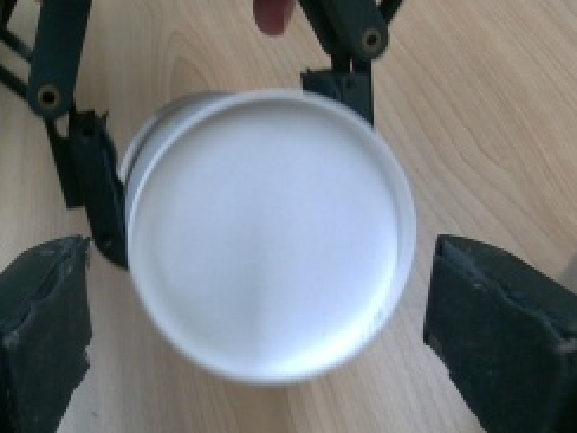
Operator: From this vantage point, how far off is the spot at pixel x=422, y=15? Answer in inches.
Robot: 12.7 inches.
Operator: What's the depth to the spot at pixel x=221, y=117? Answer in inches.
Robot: 4.3 inches.
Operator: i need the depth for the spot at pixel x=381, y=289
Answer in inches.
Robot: 4.8 inches.
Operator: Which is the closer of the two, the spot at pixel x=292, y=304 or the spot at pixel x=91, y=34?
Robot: The spot at pixel x=292, y=304.
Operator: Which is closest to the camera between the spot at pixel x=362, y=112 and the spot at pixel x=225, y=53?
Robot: The spot at pixel x=362, y=112.
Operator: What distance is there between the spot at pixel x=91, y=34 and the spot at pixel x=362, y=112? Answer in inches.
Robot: 10.8 inches.
